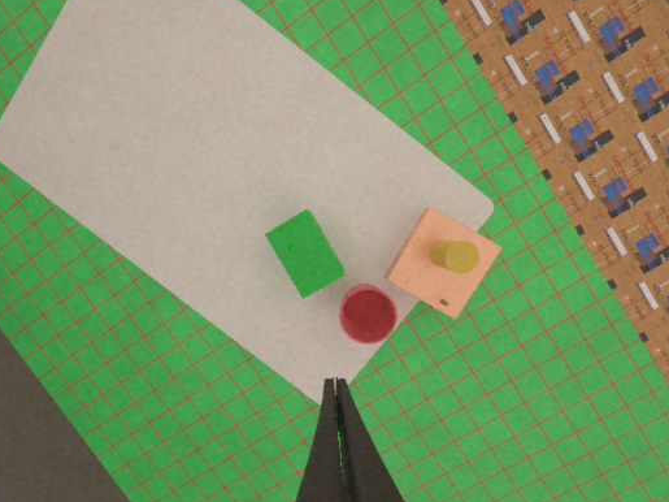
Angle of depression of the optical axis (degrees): 87
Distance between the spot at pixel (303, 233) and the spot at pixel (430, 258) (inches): 4
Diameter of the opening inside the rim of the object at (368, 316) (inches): 2
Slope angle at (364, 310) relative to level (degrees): 0
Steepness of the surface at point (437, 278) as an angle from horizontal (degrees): 0
